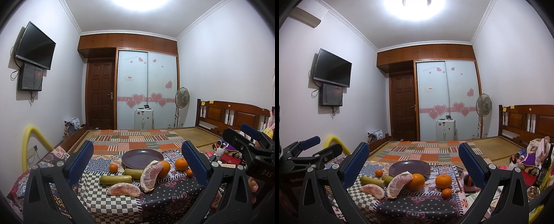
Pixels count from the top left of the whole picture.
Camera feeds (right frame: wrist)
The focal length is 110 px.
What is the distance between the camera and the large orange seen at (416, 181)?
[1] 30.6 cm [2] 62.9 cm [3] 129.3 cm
1
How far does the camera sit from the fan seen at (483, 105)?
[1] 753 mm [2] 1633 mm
2
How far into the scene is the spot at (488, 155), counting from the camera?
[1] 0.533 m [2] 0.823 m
2
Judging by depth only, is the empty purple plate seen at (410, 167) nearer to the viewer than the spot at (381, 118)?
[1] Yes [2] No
1
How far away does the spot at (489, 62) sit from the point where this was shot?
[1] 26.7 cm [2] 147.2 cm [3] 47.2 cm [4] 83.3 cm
2
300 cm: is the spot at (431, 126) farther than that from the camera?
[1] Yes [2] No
2
